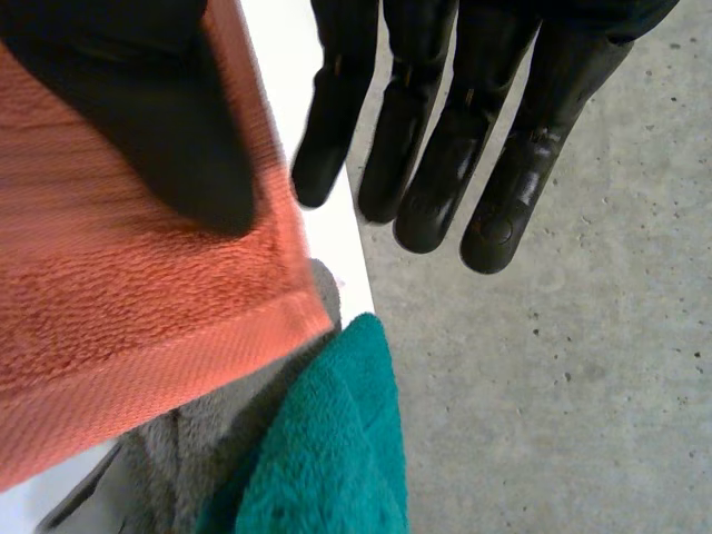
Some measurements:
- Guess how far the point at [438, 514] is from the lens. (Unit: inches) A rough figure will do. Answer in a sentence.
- The range from the camera to the point at [438, 514] is 27 inches.
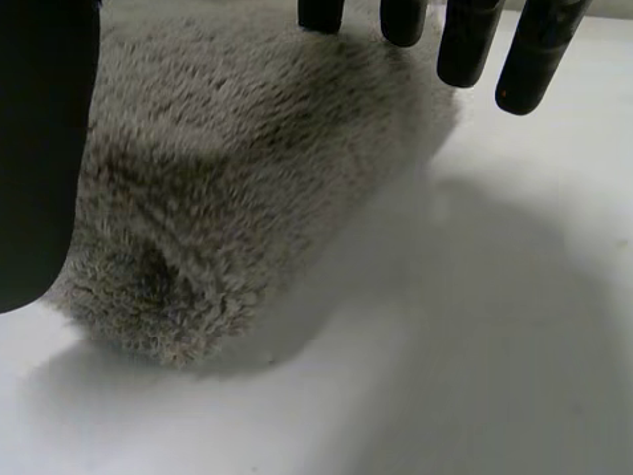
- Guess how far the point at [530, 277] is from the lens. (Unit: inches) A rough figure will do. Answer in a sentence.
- The range from the camera to the point at [530, 277] is 6 inches.
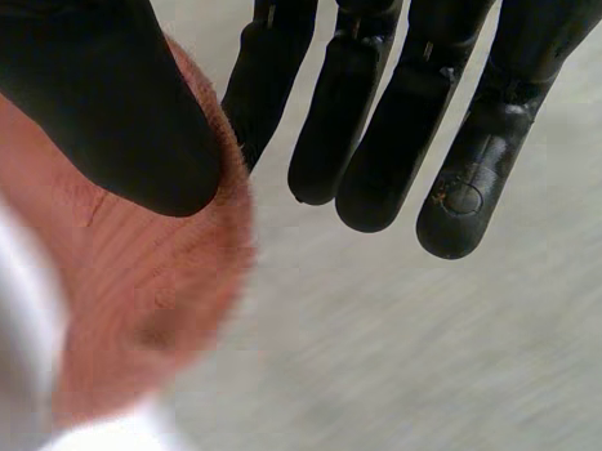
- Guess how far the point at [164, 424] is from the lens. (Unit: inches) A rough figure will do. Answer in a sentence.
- The range from the camera to the point at [164, 424] is 22 inches.
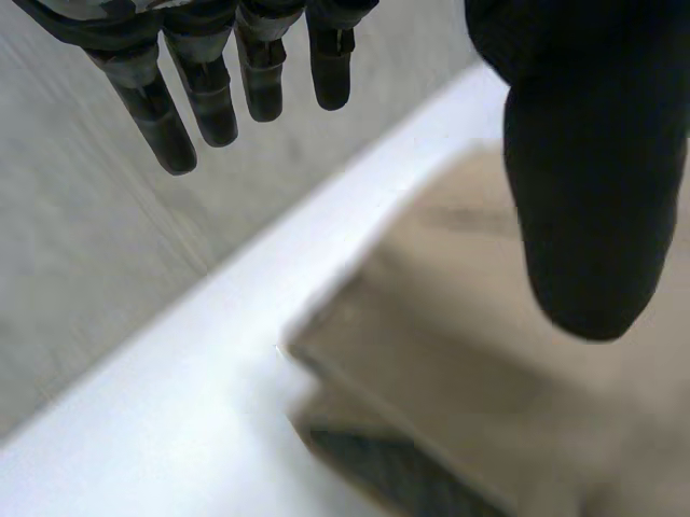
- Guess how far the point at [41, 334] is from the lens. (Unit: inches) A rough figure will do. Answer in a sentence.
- The range from the camera to the point at [41, 334] is 19 inches.
